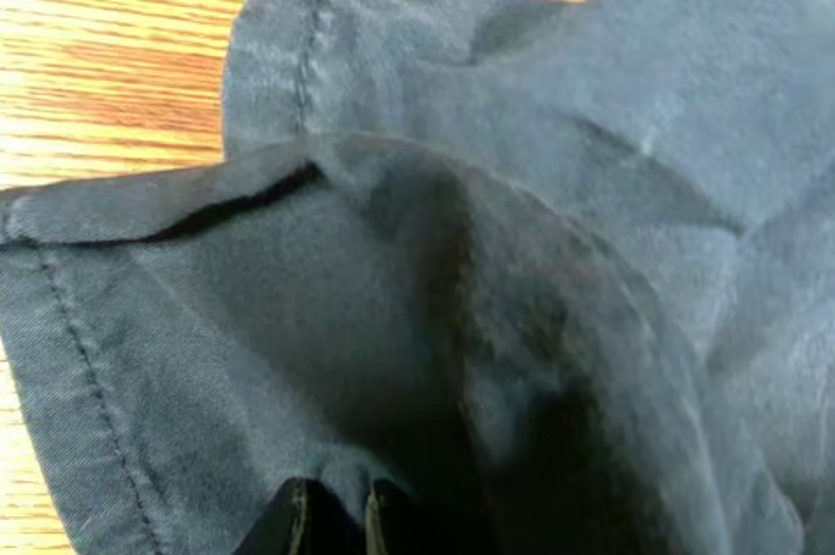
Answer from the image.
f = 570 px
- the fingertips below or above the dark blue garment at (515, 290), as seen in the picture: below
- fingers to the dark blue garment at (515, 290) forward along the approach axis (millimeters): 26
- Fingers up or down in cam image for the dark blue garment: up
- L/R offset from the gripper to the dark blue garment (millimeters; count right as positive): 33
